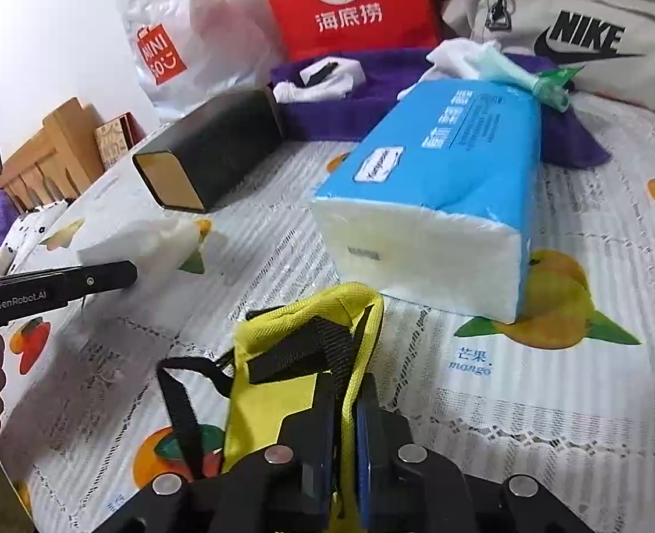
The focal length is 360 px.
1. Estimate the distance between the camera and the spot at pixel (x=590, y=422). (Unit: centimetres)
~9.9 cm
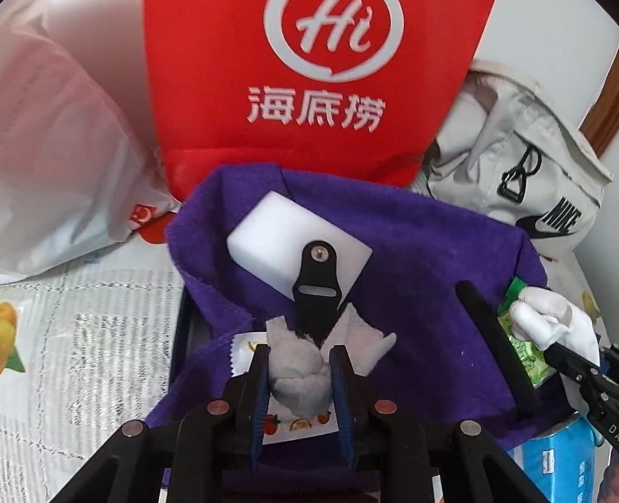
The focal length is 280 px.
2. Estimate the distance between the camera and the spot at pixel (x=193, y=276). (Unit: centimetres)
~14.1 cm
